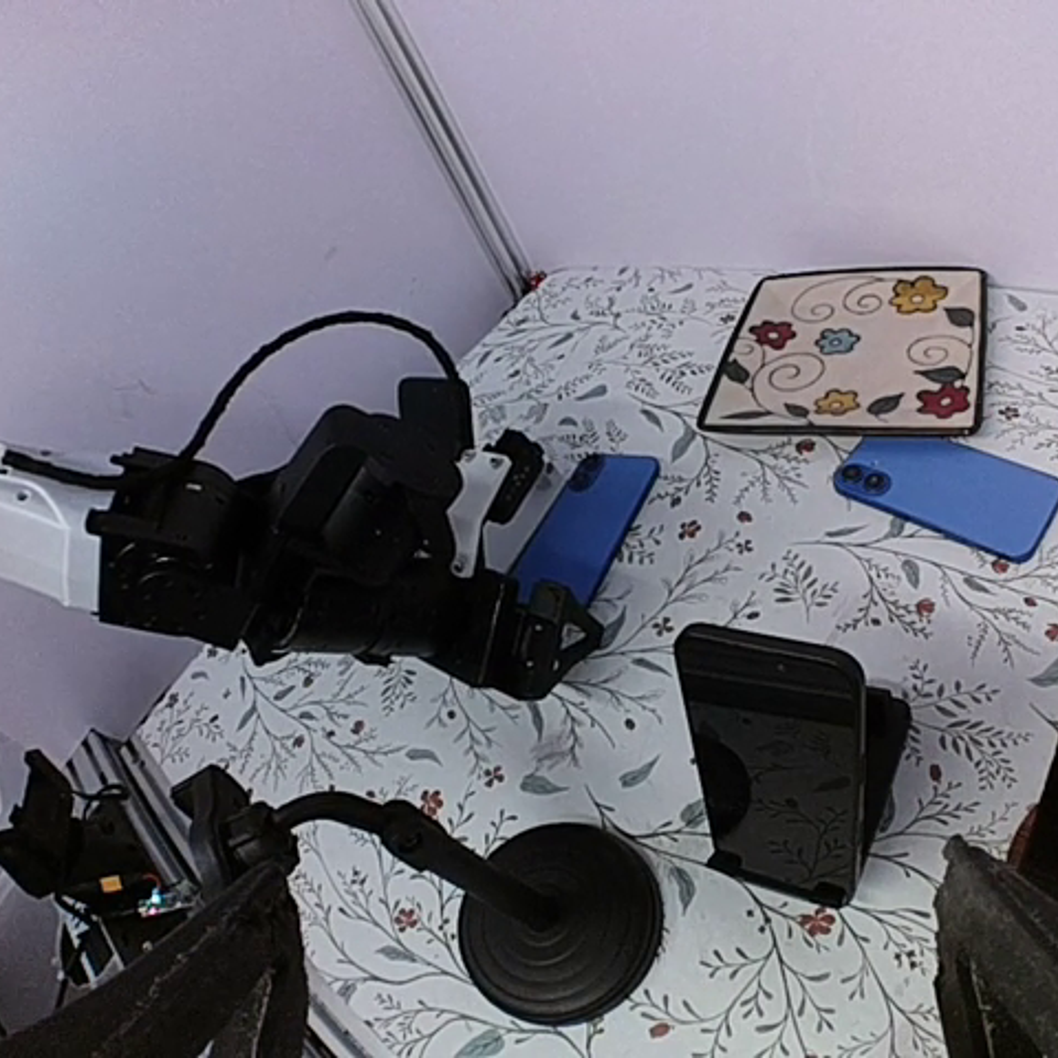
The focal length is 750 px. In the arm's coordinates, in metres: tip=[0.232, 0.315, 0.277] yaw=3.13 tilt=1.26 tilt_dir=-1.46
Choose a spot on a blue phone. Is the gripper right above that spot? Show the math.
Blue phone: pixel (995, 505)
Spot straight below the gripper: (839, 1044)
Offset right in the image ≈ 0.152 m
Offset up in the image ≈ 0.277 m
Image right, in the arm's axes = (cos(yaw), sin(yaw)) = (cos(3.13), sin(3.13)) = (-1.000, 0.012)
Image up, in the arm's axes = (-sin(yaw), cos(yaw)) = (-0.012, -1.000)
Move = offset right · image right + offset up · image up = 0.152 · (-1.000, 0.012) + 0.277 · (-0.012, -1.000) = (-0.155, -0.275) m
New position = tip + move = (0.232, 0.315) + (-0.155, -0.275) = (0.077, 0.040) m
Length of the move = √((-0.155)² + (-0.275)²) = 0.316 m
Lined up (within 0.02 m)? 0.316 ≥ 0.02, so no
